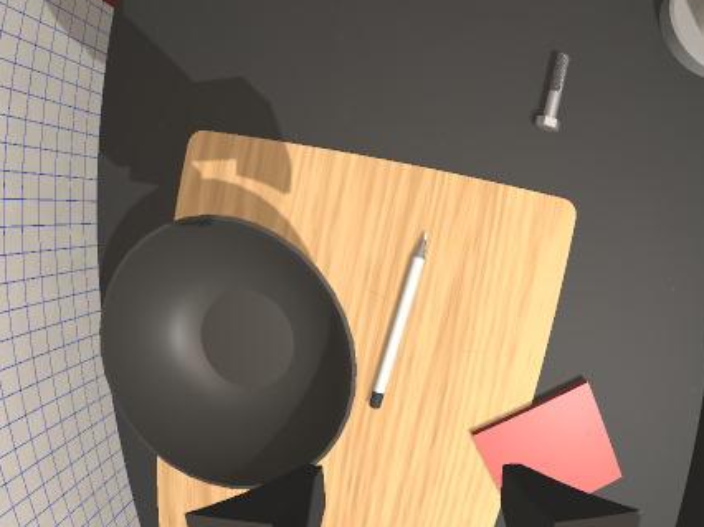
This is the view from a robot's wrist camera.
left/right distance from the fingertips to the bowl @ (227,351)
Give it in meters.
0.148 m to the left

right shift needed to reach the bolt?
yep

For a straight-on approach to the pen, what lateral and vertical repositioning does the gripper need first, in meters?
0.009 m to the left; 0.005 m up

